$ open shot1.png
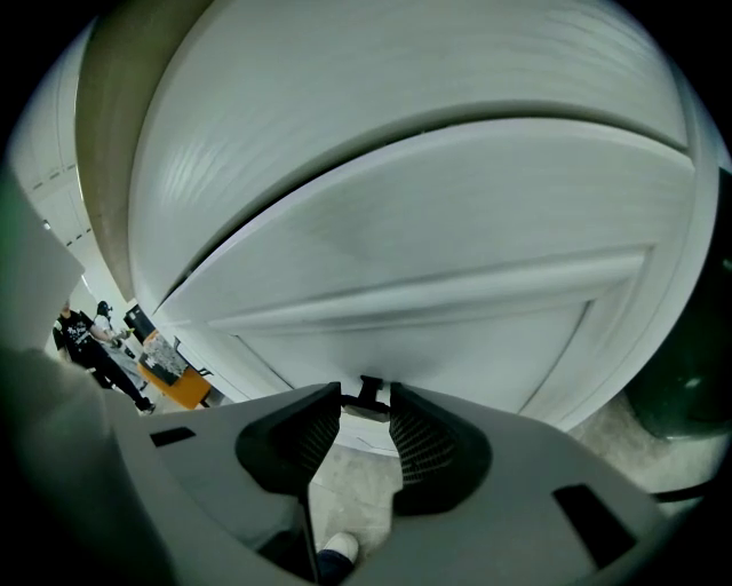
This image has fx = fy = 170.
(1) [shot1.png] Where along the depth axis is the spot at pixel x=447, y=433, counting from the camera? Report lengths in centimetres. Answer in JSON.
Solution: {"result_cm": 5.1}
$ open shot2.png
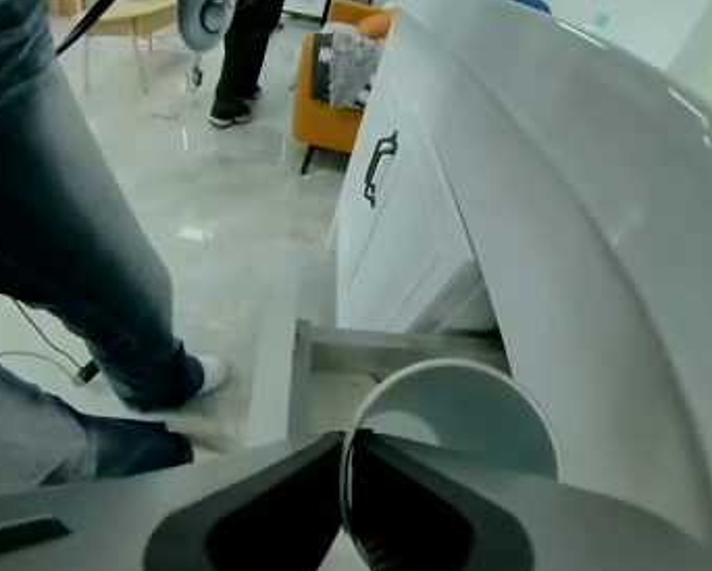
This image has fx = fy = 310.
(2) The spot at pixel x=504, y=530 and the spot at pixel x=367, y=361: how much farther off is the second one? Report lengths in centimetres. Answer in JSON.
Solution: {"result_cm": 21.0}
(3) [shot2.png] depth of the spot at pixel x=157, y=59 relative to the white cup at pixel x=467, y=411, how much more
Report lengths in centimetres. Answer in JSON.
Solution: {"result_cm": 150.7}
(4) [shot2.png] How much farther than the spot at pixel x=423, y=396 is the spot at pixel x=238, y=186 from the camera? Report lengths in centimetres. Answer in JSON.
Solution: {"result_cm": 99.5}
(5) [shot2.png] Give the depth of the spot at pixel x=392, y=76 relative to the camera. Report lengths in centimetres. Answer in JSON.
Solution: {"result_cm": 50.8}
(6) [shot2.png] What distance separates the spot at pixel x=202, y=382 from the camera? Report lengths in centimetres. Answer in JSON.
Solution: {"result_cm": 65.2}
